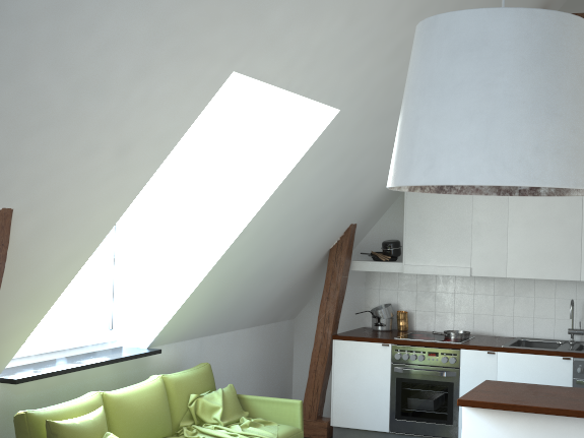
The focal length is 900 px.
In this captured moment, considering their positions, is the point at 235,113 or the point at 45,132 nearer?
the point at 45,132

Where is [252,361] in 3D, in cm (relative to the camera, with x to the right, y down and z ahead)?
(-34, 123, 784)

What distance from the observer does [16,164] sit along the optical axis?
3.81 m

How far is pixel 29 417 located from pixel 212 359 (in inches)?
98.4

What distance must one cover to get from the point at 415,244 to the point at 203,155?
2.29 m

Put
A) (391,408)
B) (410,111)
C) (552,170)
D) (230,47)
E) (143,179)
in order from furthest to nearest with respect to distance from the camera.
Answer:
(391,408)
(143,179)
(230,47)
(410,111)
(552,170)

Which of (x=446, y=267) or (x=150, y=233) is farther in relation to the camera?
(x=446, y=267)

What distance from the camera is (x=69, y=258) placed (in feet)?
15.4

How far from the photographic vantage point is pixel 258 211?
19.8ft

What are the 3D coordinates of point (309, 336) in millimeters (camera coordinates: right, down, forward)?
(166, 1117, 8551)

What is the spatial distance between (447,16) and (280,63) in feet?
7.43

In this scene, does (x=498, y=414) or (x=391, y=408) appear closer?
(x=498, y=414)

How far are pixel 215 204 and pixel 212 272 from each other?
1.55 feet

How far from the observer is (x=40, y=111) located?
366cm

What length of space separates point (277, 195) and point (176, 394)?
1485 millimetres

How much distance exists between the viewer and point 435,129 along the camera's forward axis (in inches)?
100

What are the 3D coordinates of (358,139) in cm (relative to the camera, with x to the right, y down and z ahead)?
(47, -56, 641)

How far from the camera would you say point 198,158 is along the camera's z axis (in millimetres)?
6231

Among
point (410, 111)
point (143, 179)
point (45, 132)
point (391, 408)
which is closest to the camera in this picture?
point (410, 111)

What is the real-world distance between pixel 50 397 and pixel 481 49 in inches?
153

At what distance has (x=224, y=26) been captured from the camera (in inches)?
164

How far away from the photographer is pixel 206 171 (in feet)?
20.3

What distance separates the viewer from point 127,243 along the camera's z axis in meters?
6.45
